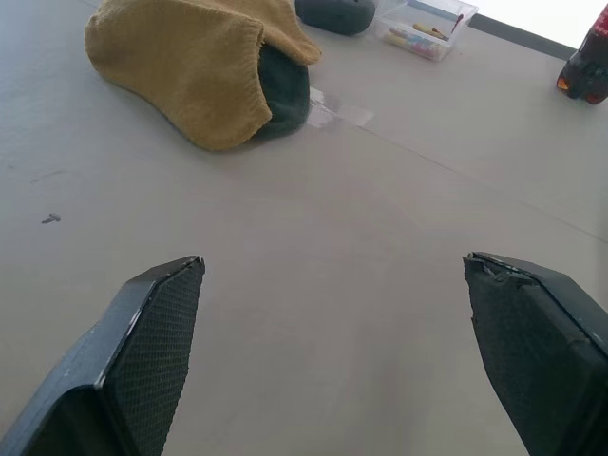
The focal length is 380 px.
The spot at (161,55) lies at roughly 26.9 cm from the camera.
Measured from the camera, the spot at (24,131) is 23.8 cm away.
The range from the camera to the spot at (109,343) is 6.0 cm.
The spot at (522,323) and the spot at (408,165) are 22.9 cm apart.
